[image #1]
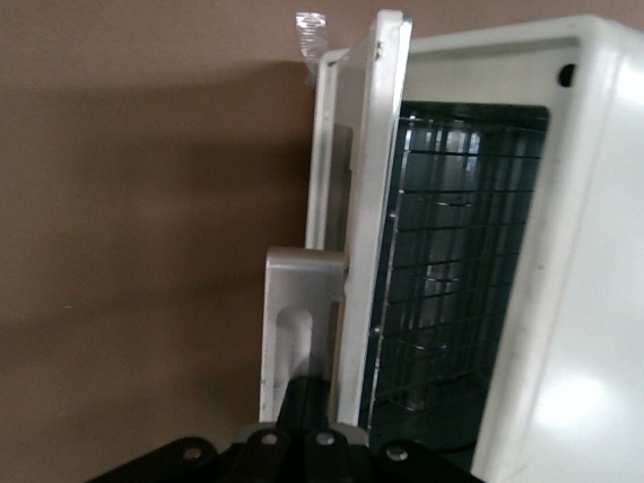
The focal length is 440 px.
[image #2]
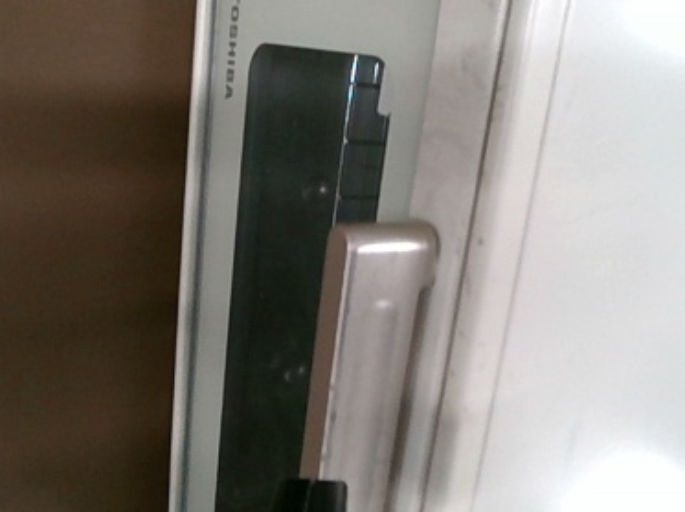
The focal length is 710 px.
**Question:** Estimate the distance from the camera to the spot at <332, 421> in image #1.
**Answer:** Depth: 13.5 centimeters.

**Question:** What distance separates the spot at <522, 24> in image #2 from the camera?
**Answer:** Depth: 15.8 centimeters.

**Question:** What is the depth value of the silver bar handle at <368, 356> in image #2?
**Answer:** The silver bar handle at <368, 356> in image #2 sits about 17.9 centimeters away.

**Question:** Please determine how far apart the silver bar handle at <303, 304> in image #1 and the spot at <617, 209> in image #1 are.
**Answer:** About 12.1 centimeters apart.

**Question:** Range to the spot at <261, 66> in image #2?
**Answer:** The depth is 25.7 centimeters.

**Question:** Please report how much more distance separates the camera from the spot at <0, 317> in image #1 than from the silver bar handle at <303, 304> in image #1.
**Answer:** 9.4 centimeters.

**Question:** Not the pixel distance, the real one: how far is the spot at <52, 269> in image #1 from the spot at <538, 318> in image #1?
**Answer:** approx 25.5 centimeters

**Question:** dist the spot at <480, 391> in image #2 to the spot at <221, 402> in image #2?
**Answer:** That's roughly 14.9 centimeters.

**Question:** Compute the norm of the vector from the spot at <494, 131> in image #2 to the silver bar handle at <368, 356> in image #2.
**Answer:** Somewhere around 6.4 centimeters.

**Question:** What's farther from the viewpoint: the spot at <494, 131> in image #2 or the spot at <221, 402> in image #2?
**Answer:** The spot at <221, 402> in image #2, it's more distant.

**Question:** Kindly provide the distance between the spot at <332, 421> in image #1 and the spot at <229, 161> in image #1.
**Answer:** About 20.1 centimeters, straight-line.

